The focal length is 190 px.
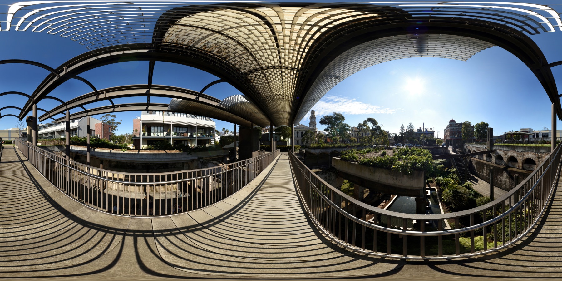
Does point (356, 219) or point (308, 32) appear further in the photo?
point (308, 32)

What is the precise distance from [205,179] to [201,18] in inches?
185

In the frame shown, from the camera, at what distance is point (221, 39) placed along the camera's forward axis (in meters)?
7.25

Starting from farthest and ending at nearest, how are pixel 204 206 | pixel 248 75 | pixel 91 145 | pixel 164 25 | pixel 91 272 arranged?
pixel 91 145 → pixel 248 75 → pixel 164 25 → pixel 204 206 → pixel 91 272

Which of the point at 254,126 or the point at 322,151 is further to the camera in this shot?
the point at 254,126

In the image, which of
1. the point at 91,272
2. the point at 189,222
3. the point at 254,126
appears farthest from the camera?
the point at 254,126

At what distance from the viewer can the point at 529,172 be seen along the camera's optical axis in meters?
17.9

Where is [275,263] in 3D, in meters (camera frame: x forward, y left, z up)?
(2.42, 0.06, -1.56)

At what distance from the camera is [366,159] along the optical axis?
13930 millimetres

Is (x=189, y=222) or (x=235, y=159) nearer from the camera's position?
(x=189, y=222)

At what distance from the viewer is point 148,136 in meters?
28.6

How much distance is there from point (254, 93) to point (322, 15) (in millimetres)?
9067

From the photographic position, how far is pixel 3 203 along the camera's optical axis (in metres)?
4.44

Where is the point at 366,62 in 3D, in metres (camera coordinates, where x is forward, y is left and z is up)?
(11.52, -5.10, 4.65)

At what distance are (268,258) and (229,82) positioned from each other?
1021 cm

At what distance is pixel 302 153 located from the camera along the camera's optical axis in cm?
3169

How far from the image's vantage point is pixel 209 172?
511cm

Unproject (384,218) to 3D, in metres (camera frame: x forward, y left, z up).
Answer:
(13.46, -7.23, -5.44)

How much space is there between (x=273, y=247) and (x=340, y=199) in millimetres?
1213

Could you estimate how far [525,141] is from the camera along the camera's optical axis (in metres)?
20.8

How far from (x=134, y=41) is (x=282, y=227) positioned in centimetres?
825

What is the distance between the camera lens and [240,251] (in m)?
2.72

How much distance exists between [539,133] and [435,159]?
4179 cm
